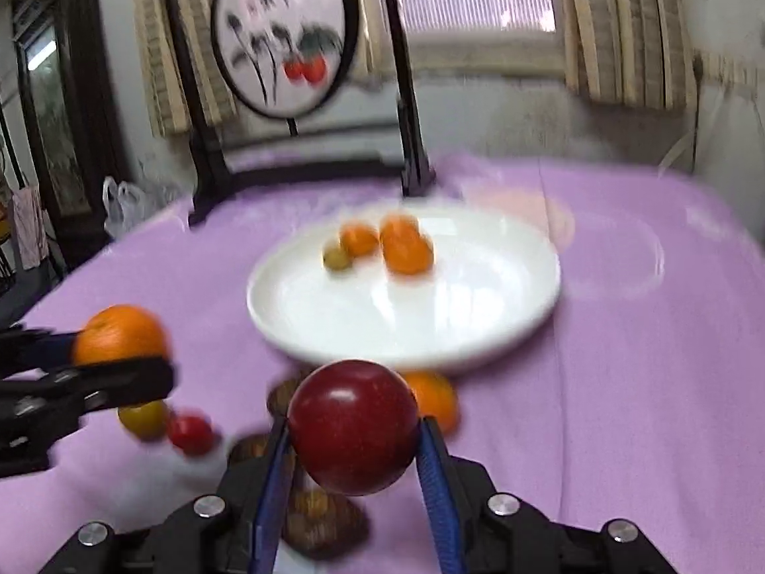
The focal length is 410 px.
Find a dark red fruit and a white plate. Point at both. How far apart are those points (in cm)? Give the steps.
Dark red fruit: pixel (354, 414), depth ≈ 10.2 cm
White plate: pixel (494, 283), depth ≈ 33.0 cm
Gap in the image plane ≈ 13.0 cm
Depth gap = 33.0 - 10.2 = 22.8 cm
Straight-line distance = √(gap in the image plane² + depth gap²) = √(13.0² + 22.8²) = 26.2 cm
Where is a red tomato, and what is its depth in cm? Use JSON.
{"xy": [192, 432], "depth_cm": 23.6}
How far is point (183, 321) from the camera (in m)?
0.37
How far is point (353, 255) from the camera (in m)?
0.39
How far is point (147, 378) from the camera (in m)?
0.14
